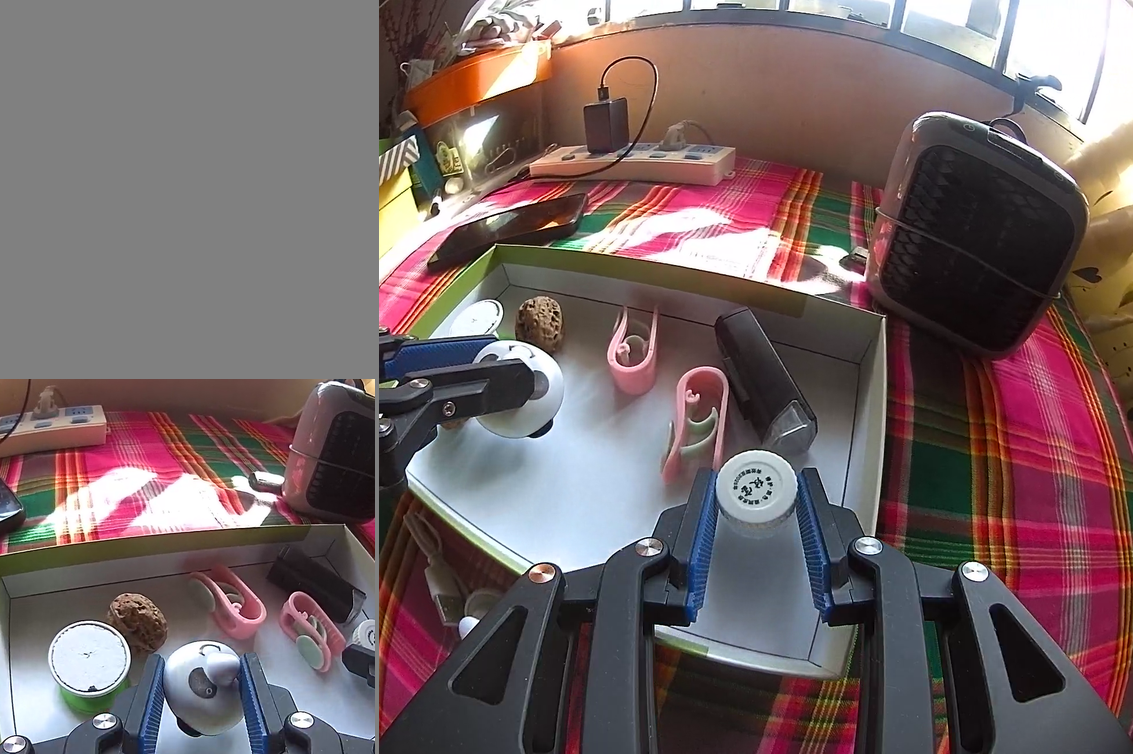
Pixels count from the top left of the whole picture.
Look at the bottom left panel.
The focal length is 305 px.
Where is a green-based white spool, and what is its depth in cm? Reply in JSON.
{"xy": [90, 667], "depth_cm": 11.0}
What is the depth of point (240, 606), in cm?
16.6
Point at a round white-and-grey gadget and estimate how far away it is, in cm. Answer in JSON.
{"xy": [203, 694], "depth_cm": 11.0}
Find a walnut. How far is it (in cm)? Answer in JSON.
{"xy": [137, 623], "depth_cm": 13.6}
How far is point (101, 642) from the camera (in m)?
0.118
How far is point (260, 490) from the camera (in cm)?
29.1
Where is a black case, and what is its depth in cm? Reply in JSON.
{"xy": [319, 590], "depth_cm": 18.1}
